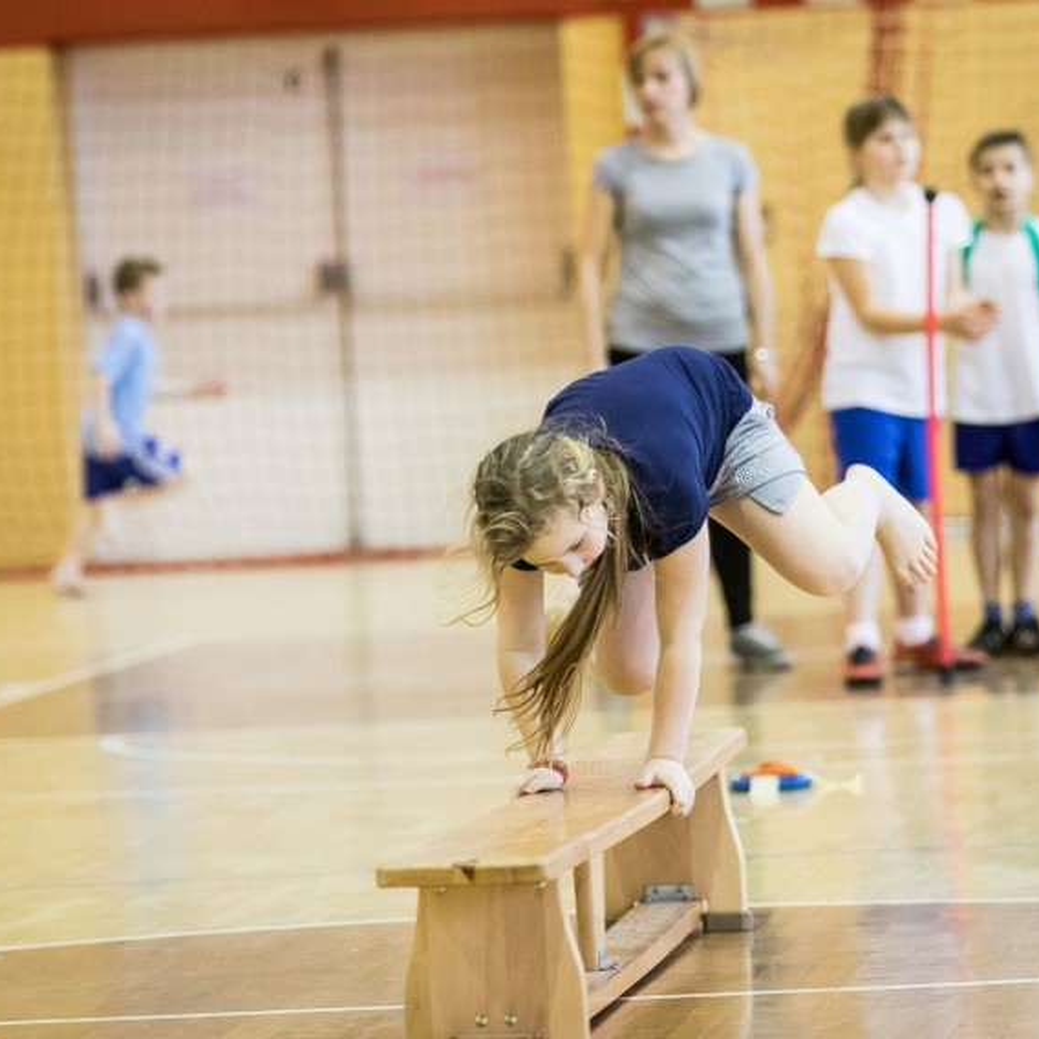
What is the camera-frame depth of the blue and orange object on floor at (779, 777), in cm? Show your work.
Opposite edges: (730, 781), (814, 780)
Physical size across the view ≈ 19.0 cm
Apparent size = √((814 - 730)² + (781 - 780)²) = 84 px
Focal length ≈ 4240 px
Depth = focal length × physical size / apparent size = 4240 × 19.0 / 84 = 959.0 cm
